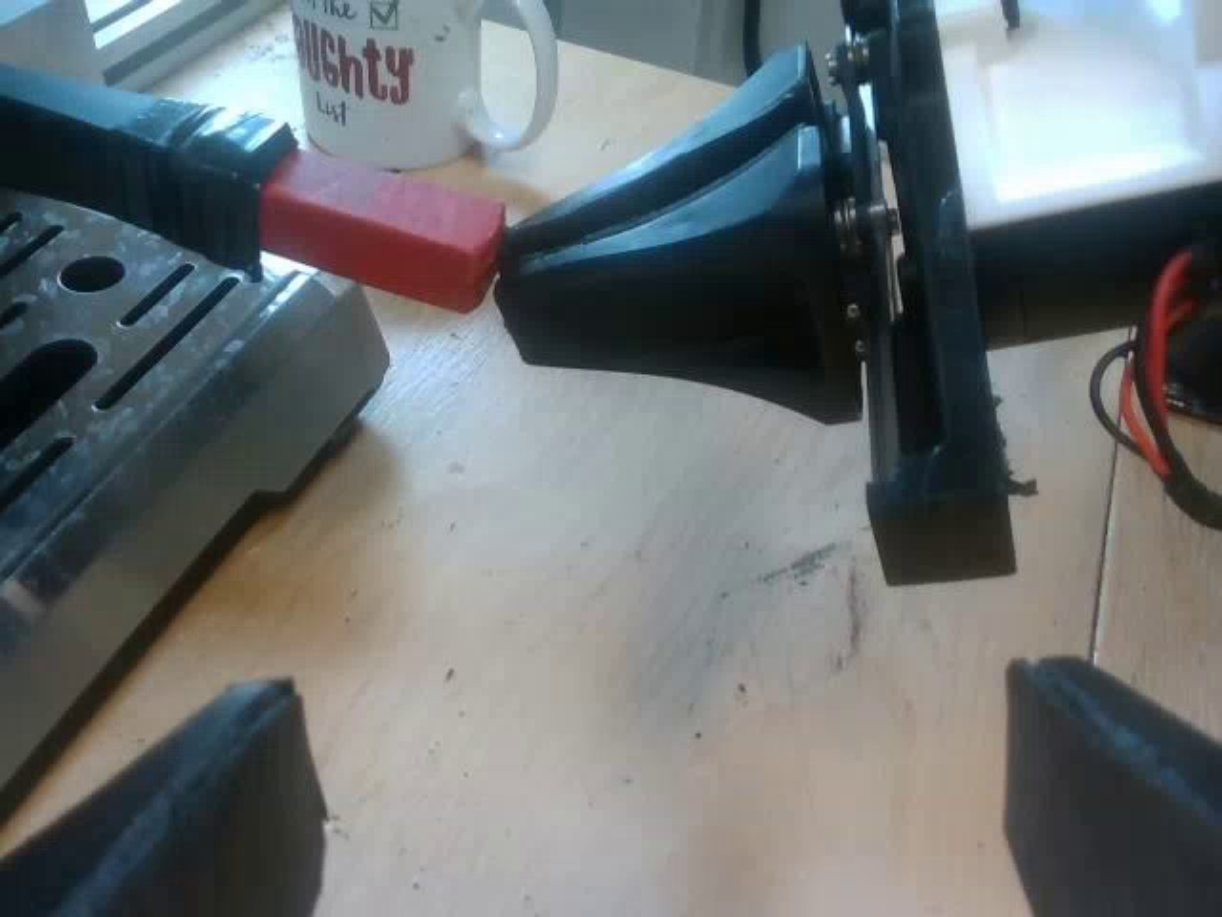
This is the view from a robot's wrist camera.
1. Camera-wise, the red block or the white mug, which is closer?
red block
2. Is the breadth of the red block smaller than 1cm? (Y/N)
N
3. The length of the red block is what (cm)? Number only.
4.7
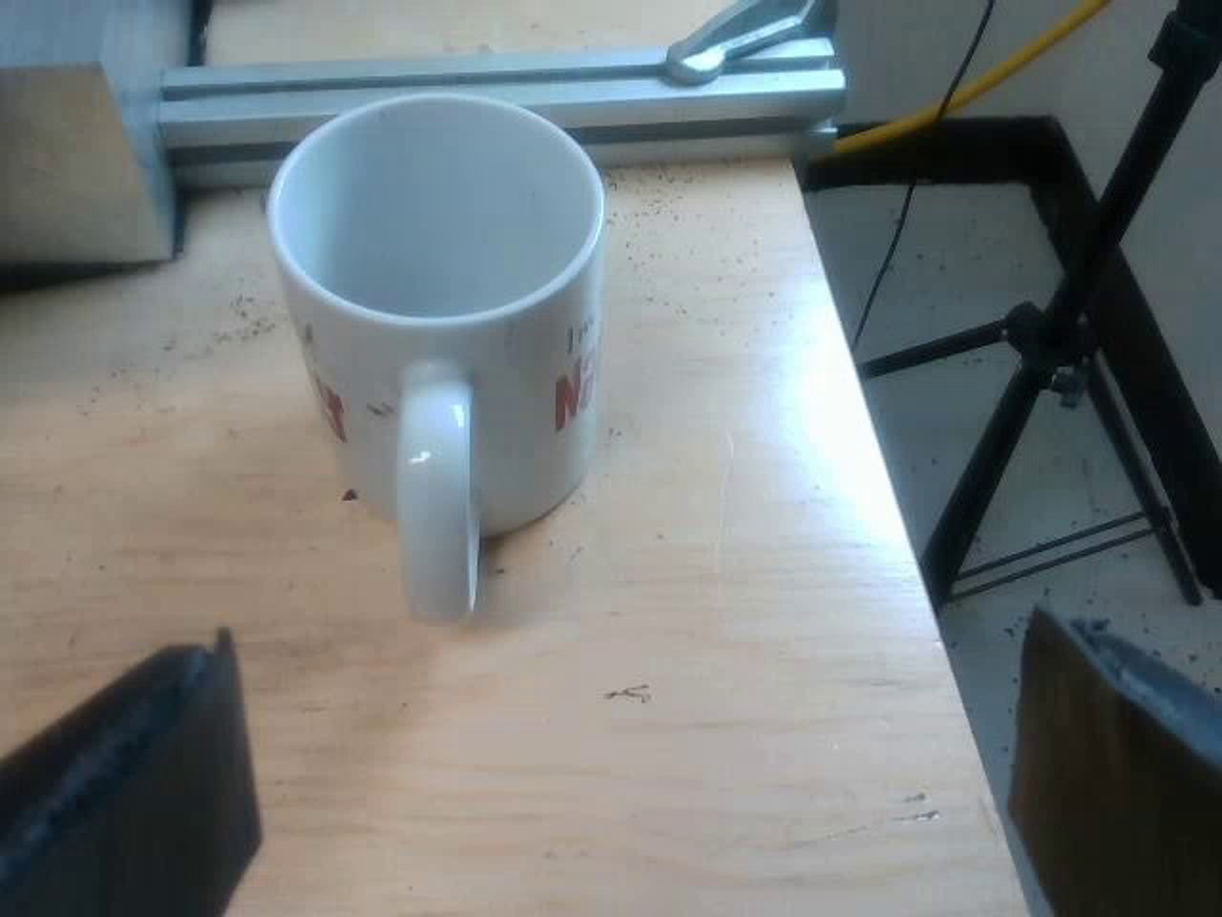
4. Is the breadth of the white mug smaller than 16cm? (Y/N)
Y
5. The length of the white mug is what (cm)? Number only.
12.2
